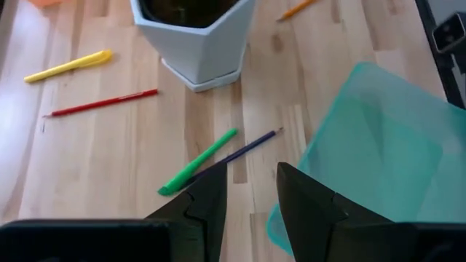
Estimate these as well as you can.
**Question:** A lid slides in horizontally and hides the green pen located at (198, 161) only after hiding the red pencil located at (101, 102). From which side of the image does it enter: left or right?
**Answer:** left

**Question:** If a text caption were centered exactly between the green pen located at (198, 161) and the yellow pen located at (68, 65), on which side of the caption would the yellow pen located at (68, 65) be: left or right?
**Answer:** left

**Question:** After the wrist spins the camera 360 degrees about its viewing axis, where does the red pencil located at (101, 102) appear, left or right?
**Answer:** left

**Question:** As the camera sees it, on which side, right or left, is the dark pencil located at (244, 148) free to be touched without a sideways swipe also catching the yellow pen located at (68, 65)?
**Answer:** right

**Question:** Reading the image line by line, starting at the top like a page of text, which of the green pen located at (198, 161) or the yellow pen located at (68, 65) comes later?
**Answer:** the green pen

